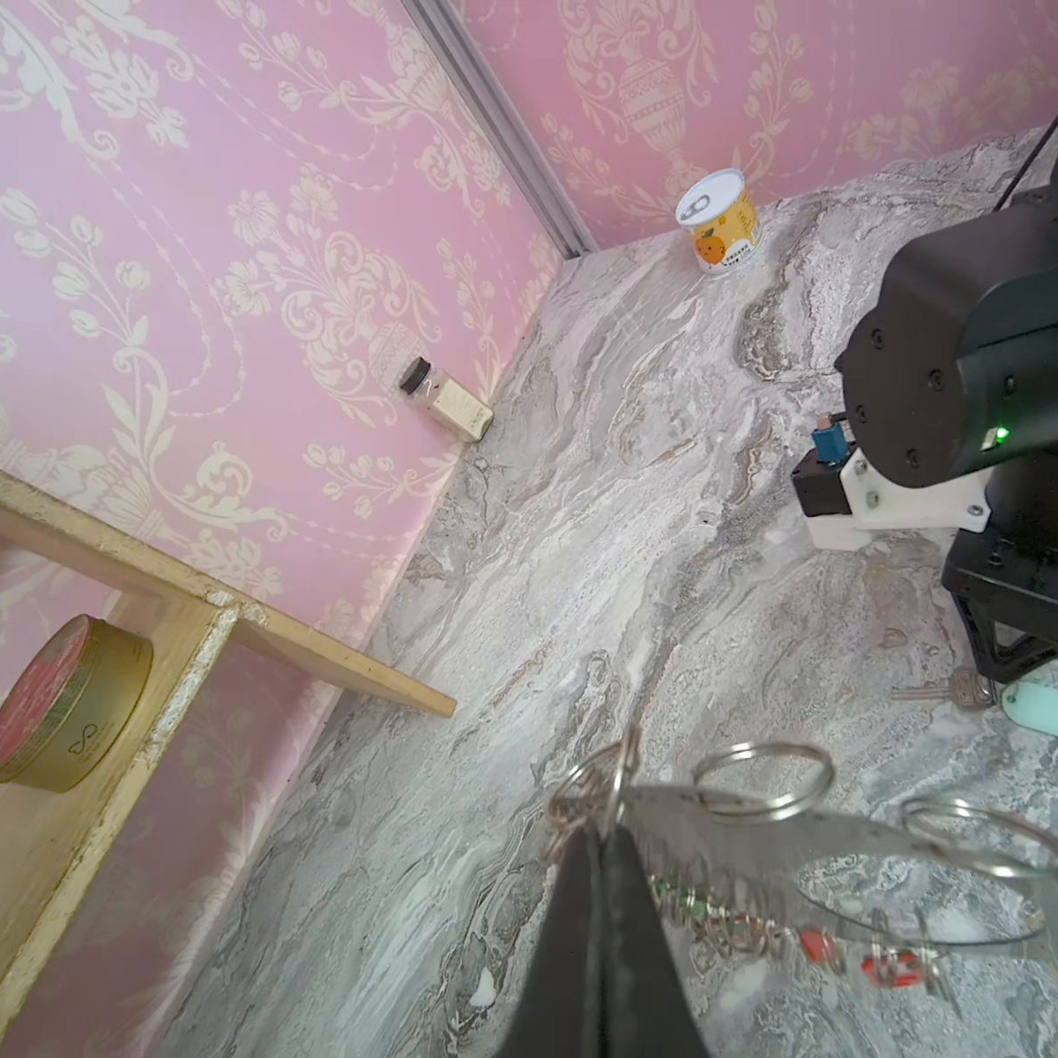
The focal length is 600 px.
Operator: To tow the green tag @ [1042, 707] further from the centre of the photo, which side of it should the rope be tied to, left or right?
Robot: right
Operator: Sorting the image centre and the green tag @ [1042, 707] by x descending, which comes first, the object or the centre?
Robot: the object
